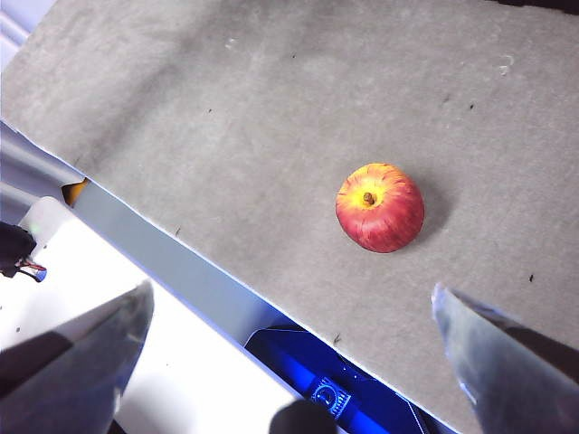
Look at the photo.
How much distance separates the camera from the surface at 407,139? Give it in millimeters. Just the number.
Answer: 396
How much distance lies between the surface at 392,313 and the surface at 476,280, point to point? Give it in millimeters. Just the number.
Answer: 72
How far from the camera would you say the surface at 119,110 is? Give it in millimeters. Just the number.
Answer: 572
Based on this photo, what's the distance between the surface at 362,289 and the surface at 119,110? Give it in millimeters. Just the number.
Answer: 427
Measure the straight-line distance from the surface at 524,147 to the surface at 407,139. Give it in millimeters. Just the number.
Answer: 100
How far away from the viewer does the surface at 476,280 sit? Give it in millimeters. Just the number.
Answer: 330
